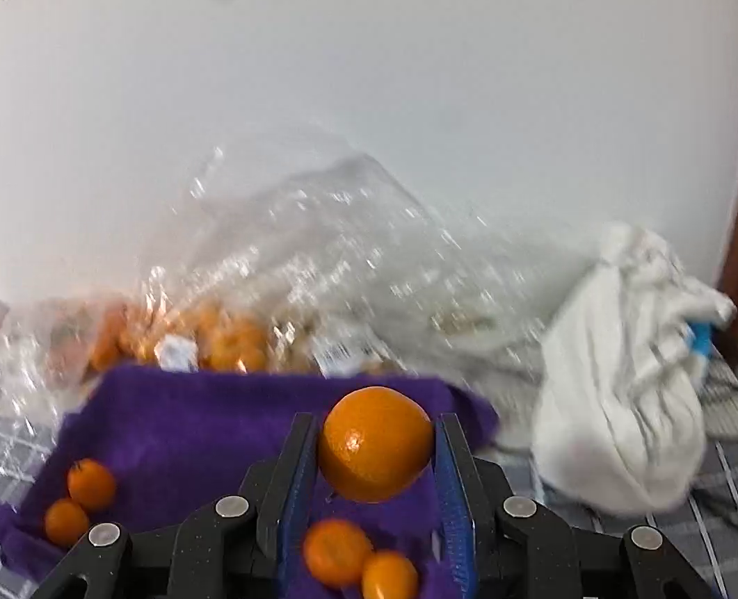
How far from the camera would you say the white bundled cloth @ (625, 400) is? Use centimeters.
~23.6 centimeters
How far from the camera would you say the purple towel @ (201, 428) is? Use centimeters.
~35.0 centimeters
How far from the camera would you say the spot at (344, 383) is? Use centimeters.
~34.1 centimeters
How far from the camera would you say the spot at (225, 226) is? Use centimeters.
~42.9 centimeters
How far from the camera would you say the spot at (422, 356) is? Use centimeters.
~37.2 centimeters
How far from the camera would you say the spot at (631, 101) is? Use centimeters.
~32.6 centimeters
